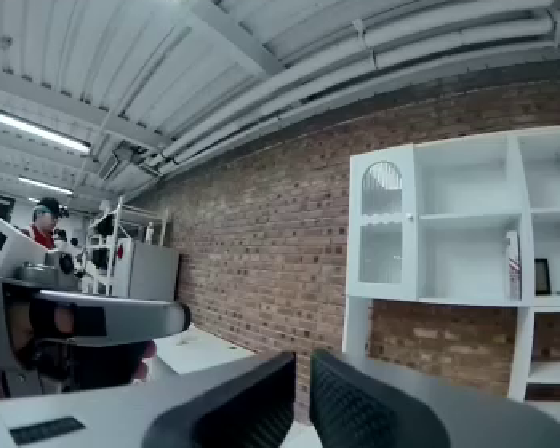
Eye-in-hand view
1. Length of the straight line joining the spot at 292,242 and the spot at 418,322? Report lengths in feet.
3.1 ft
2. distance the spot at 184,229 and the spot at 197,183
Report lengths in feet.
1.8 ft
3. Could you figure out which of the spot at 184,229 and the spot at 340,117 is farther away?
The spot at 184,229
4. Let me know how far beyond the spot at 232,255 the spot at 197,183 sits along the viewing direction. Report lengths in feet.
2.3 ft
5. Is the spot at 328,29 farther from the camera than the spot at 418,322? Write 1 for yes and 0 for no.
1
